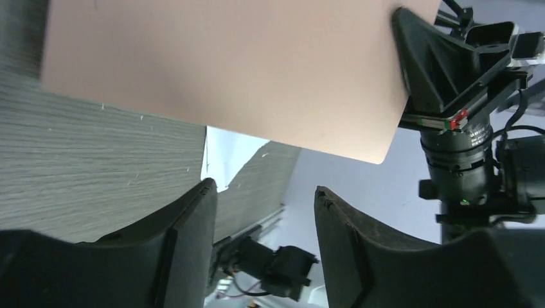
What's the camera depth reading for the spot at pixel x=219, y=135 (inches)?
12.6 inches

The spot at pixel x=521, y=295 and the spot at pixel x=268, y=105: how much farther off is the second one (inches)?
5.1 inches

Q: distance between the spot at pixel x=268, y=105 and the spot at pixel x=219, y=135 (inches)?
6.7 inches

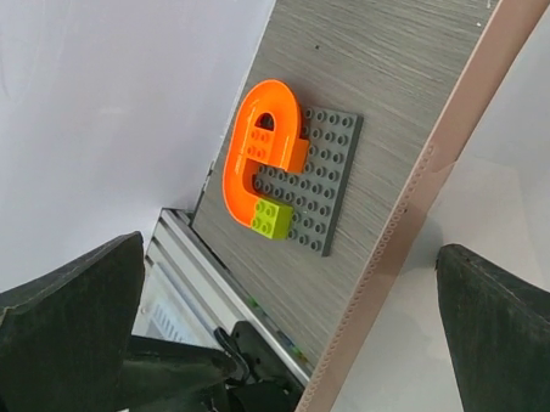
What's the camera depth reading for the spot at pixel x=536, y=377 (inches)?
3.4 inches

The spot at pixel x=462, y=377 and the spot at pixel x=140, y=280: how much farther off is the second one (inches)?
1.0 inches

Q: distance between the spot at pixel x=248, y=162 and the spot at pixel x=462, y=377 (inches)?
16.6 inches

